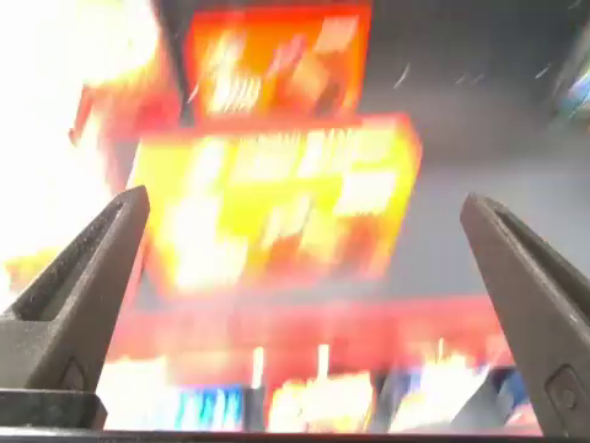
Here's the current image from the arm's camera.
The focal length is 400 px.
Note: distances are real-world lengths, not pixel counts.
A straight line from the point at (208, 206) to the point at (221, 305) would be 7 cm long.
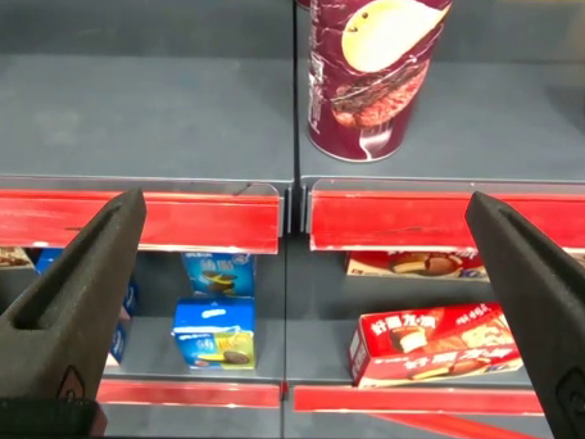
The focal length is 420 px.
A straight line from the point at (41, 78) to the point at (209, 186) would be 19 cm long.
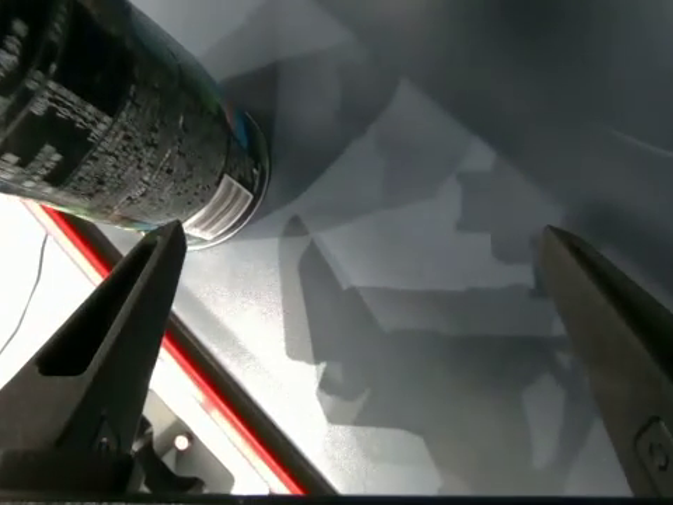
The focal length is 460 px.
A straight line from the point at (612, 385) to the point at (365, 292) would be 12 cm long.
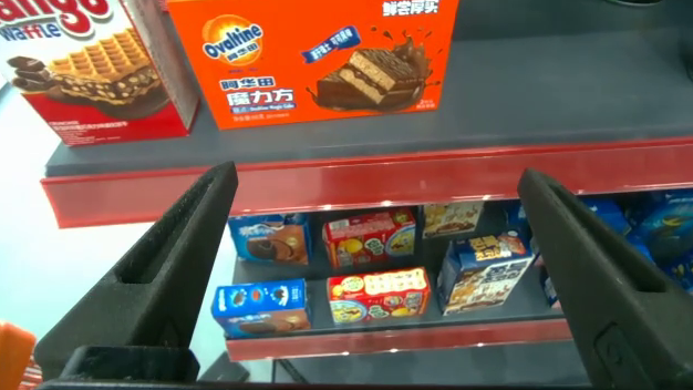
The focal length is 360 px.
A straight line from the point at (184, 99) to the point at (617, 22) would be 37 cm long.
